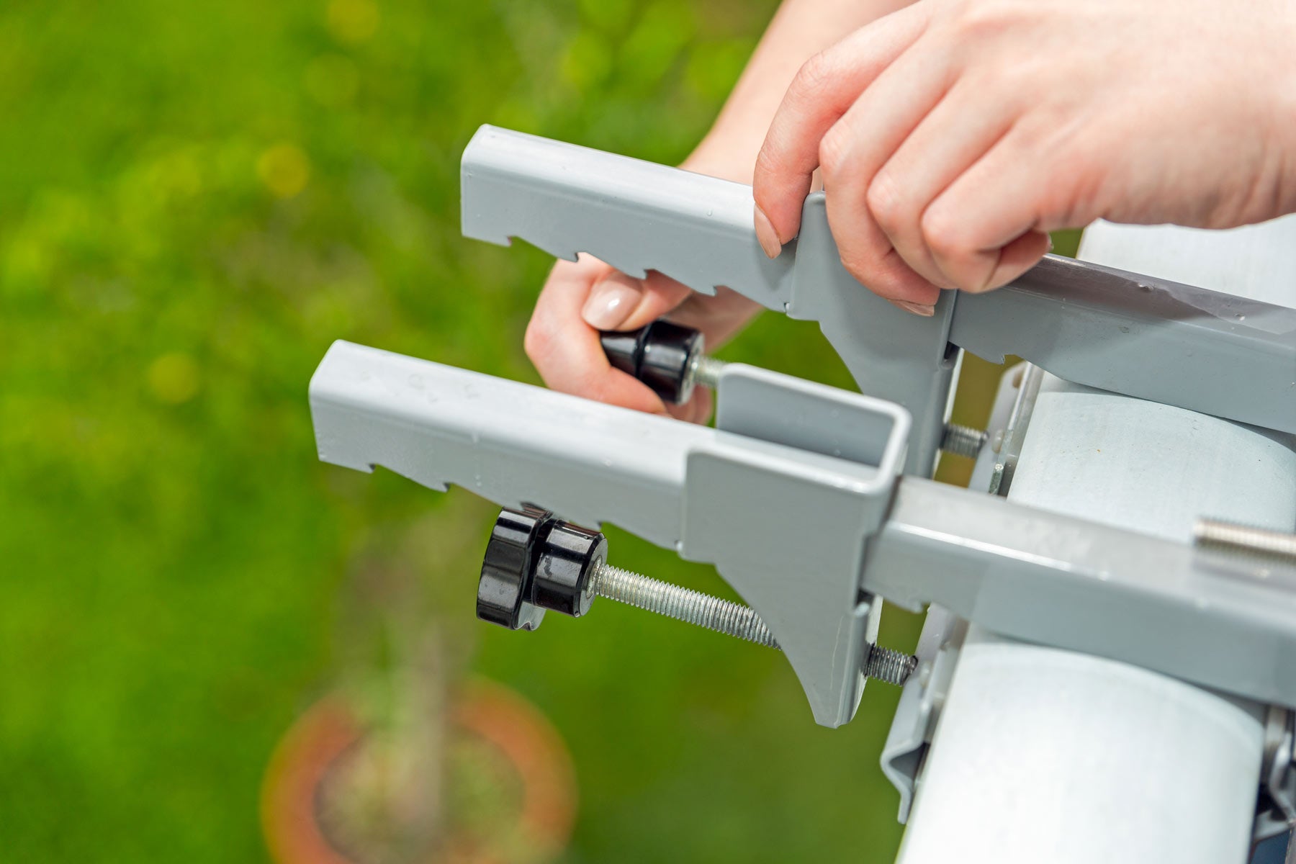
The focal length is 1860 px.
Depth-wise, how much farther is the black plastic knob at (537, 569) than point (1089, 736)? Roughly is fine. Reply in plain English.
The camera's distance to the black plastic knob at (537, 569) is greater than its distance to point (1089, 736) by 9 centimetres.
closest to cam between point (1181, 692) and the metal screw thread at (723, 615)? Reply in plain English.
Out of point (1181, 692) and the metal screw thread at (723, 615), closest to the camera is point (1181, 692).
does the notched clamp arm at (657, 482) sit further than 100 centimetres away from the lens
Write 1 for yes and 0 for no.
0
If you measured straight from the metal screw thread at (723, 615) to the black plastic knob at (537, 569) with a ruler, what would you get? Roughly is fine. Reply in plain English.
The metal screw thread at (723, 615) and the black plastic knob at (537, 569) sit about 5 centimetres from each other.
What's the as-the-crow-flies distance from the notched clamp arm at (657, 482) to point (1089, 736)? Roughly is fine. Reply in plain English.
The direct distance between the notched clamp arm at (657, 482) and point (1089, 736) works out to 11 centimetres.
